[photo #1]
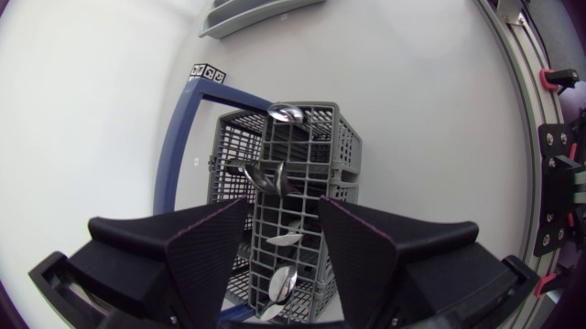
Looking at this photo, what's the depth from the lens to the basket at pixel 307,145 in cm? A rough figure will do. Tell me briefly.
Looks like 18cm.
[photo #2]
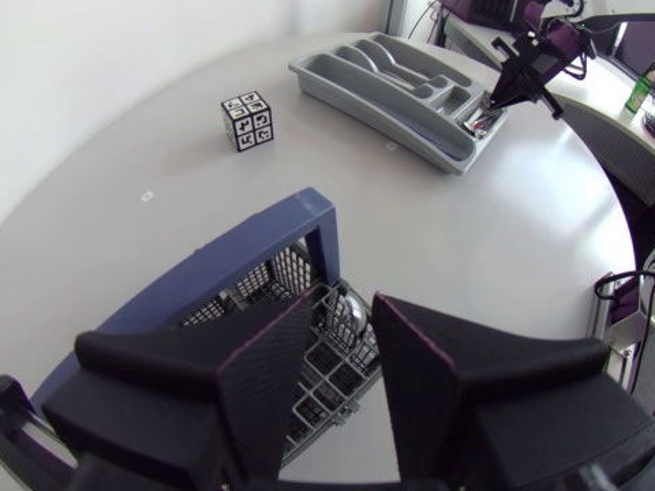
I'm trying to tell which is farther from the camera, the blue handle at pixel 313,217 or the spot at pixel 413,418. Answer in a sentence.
That would be the blue handle at pixel 313,217.
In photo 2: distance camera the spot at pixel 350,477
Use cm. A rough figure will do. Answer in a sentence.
I'd estimate 23cm.
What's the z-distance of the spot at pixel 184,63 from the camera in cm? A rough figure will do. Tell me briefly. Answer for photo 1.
60cm, roughly.
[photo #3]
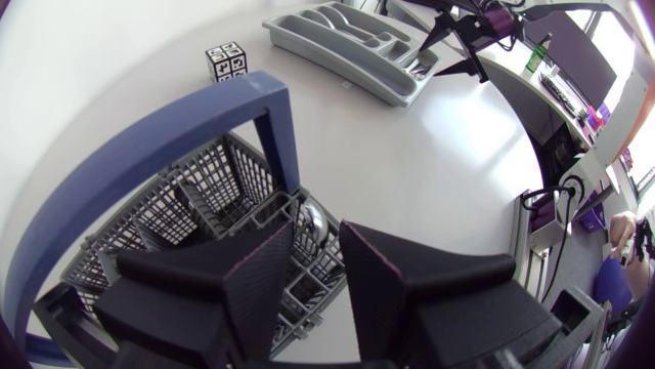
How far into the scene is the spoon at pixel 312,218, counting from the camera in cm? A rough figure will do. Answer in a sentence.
The spoon at pixel 312,218 sits about 14cm away.
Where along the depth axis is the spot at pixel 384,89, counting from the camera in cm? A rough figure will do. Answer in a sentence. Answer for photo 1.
It's roughly 26cm from the lens.
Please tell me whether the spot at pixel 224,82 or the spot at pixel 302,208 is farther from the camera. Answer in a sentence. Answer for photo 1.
The spot at pixel 224,82 sits farther back.
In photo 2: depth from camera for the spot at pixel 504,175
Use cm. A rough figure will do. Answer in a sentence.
That's 44cm.
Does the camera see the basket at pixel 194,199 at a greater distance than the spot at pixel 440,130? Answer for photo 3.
No.
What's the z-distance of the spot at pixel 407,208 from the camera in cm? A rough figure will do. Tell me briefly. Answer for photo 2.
Estimated at 40cm.
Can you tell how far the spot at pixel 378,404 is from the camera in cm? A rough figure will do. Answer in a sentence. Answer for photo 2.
It's about 27cm away.
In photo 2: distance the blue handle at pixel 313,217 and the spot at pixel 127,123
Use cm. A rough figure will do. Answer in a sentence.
It comes to 58cm.
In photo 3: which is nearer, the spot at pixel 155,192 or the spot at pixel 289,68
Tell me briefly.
the spot at pixel 155,192
